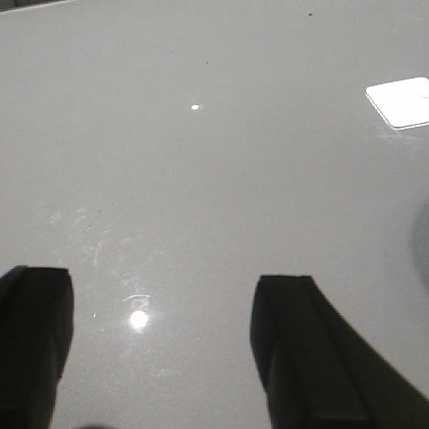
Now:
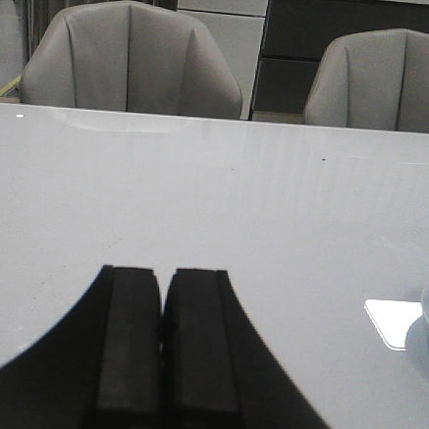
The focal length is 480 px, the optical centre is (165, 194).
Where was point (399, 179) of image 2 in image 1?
[402, 25]
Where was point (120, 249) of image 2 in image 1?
[105, 226]
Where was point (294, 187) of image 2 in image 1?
[284, 72]
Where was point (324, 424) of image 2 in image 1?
on the gripper
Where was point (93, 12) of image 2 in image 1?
out of view
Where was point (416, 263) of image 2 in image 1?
out of view
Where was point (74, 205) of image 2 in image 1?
[42, 171]
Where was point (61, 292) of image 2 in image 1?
hidden
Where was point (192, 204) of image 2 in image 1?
[173, 133]
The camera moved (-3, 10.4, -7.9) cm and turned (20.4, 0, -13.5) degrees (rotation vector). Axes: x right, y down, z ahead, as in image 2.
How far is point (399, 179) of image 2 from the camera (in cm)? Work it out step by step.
In image 1: (402, 25)
Lens distortion: small
Without the rotation = (402, 25) rotated by (-20.4, 0, 13.5) degrees = (405, 258)
Shift in y = 258 - 179 = 79 px
Pixels from centre = 258 - 194 = 64 px
Depth = (focal length · move down - pixels from centre · move ahead) / shift = (480 · 10.4 - 64 · (-7.9)) / 79 = (4992 - (-505.6)) / 79 = 5497.6 / 79 = 69.6 cm
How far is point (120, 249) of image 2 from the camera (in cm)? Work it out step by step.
In image 1: (105, 226)
Lens distortion: small
Without the rotation = (105, 226) rotated by (-20.4, 0, 13.5) degrees = (72, 391)
Shift in y = 391 - 249 = 142 px
Pixels from centre = 391 - 194 = 197 px
Depth = (focal length · move down - pixels from centre · move ahead) / shift = (480 · 10.4 - 197 · (-7.9)) / 142 = (4992 - (-1556.3)) / 142 = 6548.3 / 142 = 46.1 cm
